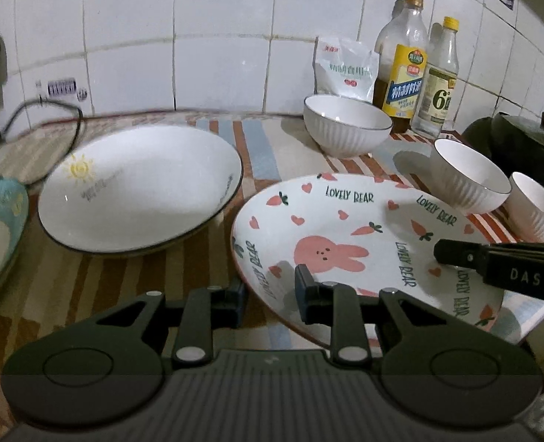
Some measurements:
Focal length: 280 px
Can you see whether the sun-printed plate at pixel 137,188 or the round white rabbit-printed ceramic plate at pixel 341,233 is farther from the camera?
Options: the sun-printed plate | the round white rabbit-printed ceramic plate
the sun-printed plate
distance the sun-printed plate at pixel 137,188 and the round white rabbit-printed ceramic plate at pixel 341,233
Options: 198 mm | 119 mm | 43 mm | 72 mm
198 mm
If you stretched a string from the spot at 358,129 straight to the spot at 404,208, how long would it be?
Options: 62 mm | 34 mm | 112 mm | 203 mm
112 mm
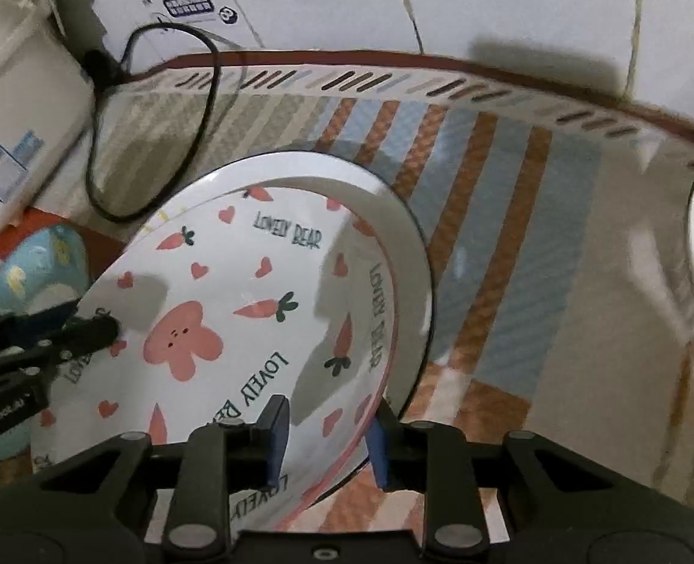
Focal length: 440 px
Can you see whether the spot at 41,441 or the spot at 183,461 is farther from the camera?
Options: the spot at 41,441 | the spot at 183,461
the spot at 41,441
distance the spot at 669,430 and the spot at 130,87
Options: 581 mm | 323 mm | 1885 mm | 1046 mm
581 mm
If you stretched a string from the spot at 41,441 straight to the spot at 685,420, how long would it be?
Options: 1107 mm | 304 mm | 580 mm | 2112 mm
304 mm
